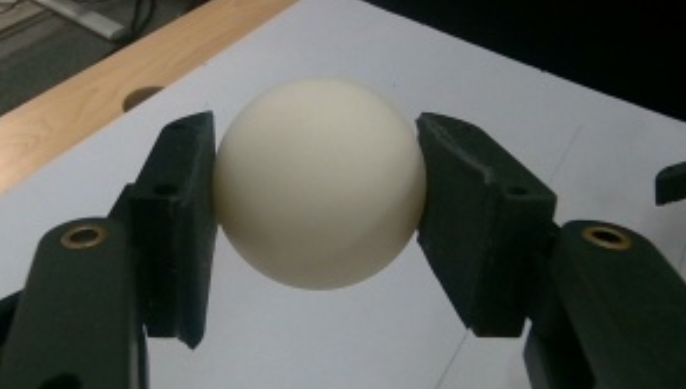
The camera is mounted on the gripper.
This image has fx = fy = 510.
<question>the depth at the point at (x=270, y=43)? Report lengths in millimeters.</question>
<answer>491 mm.</answer>
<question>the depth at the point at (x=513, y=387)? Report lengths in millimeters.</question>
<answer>285 mm.</answer>
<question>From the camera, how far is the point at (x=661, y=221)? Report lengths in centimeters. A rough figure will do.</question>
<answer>39 cm.</answer>
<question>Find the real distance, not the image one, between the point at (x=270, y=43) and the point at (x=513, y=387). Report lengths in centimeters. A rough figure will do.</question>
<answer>36 cm.</answer>
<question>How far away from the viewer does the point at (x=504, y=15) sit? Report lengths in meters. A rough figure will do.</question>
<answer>1.07 m.</answer>
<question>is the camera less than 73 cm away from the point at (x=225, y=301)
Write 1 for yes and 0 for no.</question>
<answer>1</answer>
